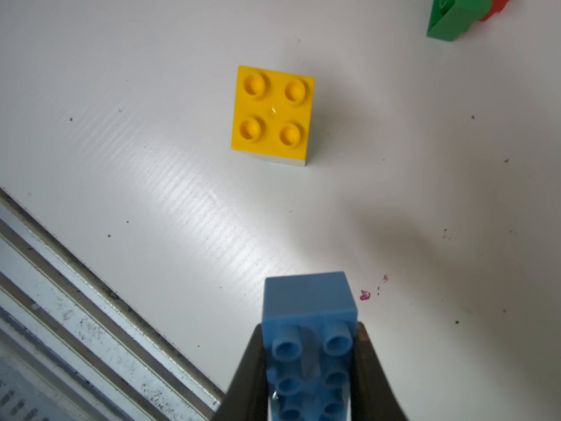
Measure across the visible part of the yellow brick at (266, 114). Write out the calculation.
Physical size ≈ 3.2 cm
Edge pixels: (234, 110), (310, 121)
Apparent size = √((310 - 234)² + (121 - 110)²) = 77 px
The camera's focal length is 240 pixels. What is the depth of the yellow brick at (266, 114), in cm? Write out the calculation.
Distance from the camera = focal length · physical size / apparent size = 240 · 3.2 / 77 = 10.0 cm
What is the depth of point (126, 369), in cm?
18.5
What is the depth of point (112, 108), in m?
0.16
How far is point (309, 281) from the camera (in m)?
0.10
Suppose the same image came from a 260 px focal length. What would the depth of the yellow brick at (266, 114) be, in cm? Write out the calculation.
Distance from the camera = focal length · physical size / apparent size = 260 · 3.2 / 77 = 10.8 cm
